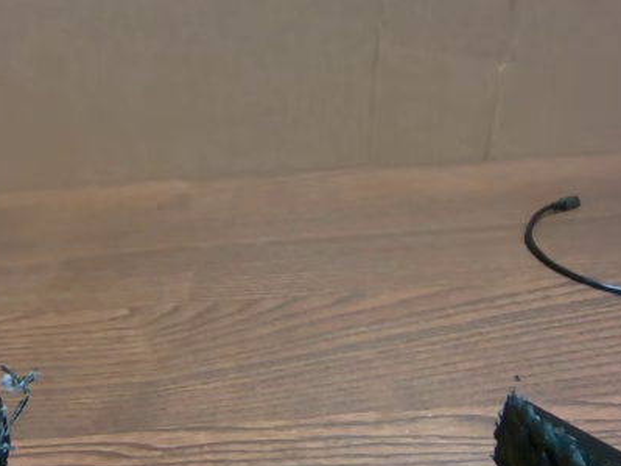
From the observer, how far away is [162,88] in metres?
0.560

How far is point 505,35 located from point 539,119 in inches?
4.53

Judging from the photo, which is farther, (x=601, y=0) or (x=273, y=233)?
(x=601, y=0)

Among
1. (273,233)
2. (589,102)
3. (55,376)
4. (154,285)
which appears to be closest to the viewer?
(55,376)

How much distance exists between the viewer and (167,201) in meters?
0.556

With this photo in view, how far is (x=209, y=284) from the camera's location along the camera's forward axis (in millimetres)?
417

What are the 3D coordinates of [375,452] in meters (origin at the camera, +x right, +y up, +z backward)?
(0.035, -0.121, -0.282)

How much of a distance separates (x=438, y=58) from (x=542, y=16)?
0.386ft

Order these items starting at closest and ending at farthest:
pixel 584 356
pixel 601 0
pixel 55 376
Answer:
pixel 55 376 < pixel 584 356 < pixel 601 0

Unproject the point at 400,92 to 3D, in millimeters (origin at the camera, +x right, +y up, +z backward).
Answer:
(102, 162, -601)

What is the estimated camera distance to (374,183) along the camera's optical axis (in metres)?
0.592

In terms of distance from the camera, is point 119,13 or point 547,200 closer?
point 119,13

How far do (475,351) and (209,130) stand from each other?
0.387 meters

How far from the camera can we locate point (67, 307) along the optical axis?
0.388 metres

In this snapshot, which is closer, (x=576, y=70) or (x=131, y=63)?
(x=131, y=63)

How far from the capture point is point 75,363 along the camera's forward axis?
1.097ft

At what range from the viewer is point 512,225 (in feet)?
1.656

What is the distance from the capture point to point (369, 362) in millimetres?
342

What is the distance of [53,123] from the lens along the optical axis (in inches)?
22.08

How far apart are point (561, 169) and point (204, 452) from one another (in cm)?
52.8

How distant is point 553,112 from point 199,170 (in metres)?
0.431

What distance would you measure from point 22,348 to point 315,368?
21.3 centimetres

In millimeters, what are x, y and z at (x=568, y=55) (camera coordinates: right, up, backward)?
(291, 202, -608)
